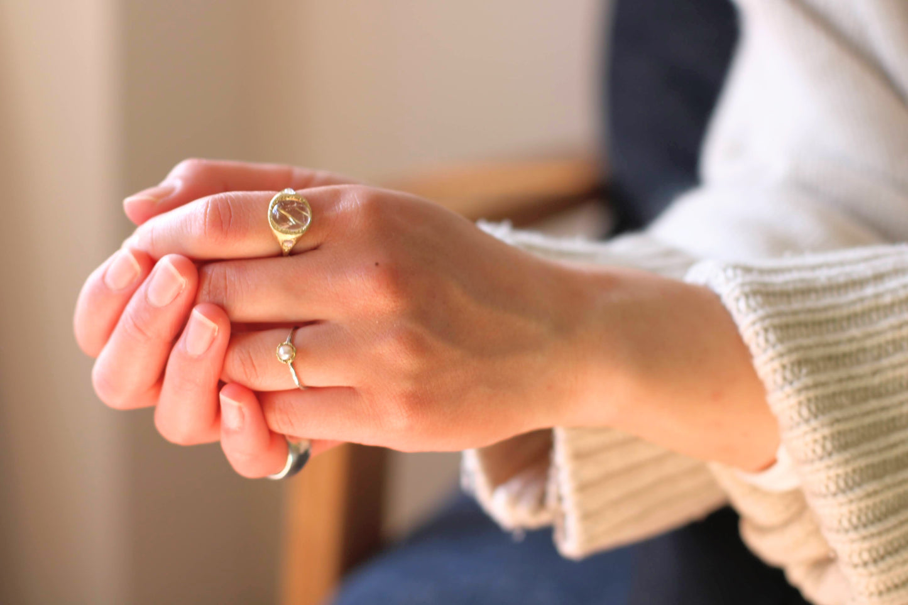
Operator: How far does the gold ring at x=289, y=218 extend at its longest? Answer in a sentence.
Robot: Measured end to end, the gold ring at x=289, y=218 is approximately 2.1 centimeters.
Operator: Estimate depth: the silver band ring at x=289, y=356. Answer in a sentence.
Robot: The distance between the lens and the silver band ring at x=289, y=356 is 34.9 centimeters.
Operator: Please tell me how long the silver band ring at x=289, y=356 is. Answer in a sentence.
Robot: The estimated length of the silver band ring at x=289, y=356 is 1.8 centimeters.
